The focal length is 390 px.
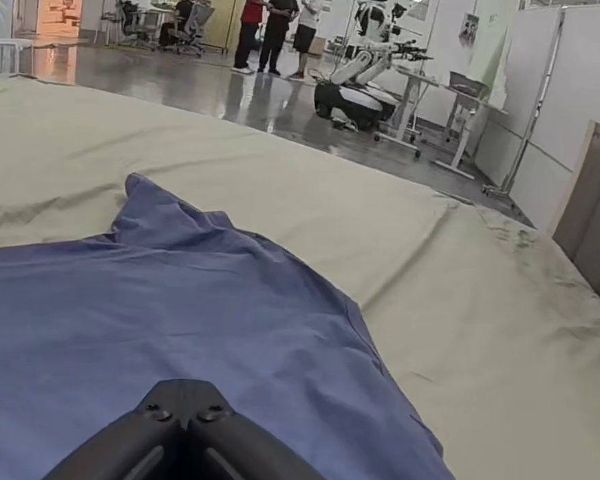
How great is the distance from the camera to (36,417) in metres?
0.217

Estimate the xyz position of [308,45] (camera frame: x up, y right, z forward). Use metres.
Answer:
(3.096, 0.278, 5.861)

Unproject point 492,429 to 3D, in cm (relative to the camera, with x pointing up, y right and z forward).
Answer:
(-19.9, 22.1, 37.3)

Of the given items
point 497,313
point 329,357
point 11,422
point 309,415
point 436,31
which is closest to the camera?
point 11,422

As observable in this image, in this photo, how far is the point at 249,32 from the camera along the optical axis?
5.459 m

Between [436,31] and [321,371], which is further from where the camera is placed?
[436,31]

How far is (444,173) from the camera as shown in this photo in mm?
3471

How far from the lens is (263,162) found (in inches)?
33.42

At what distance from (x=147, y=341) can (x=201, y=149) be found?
56.8 cm

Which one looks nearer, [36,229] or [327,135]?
[36,229]

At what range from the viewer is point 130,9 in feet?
17.717

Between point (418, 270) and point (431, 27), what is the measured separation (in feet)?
19.574

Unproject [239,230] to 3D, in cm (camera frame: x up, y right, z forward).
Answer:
(1.4, -8.3, 54.0)

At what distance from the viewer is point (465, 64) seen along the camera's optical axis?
5.259 meters

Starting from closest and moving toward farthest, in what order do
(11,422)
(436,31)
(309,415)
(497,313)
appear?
(11,422)
(309,415)
(497,313)
(436,31)

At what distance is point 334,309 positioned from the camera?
454 mm

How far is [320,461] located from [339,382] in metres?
0.092

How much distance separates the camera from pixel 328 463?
285mm

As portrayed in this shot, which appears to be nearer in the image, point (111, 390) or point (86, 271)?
point (111, 390)

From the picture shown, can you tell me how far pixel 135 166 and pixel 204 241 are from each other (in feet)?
0.895

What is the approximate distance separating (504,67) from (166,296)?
3827 millimetres

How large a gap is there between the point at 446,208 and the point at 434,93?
498.0cm

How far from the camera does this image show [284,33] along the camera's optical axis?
565.7 cm
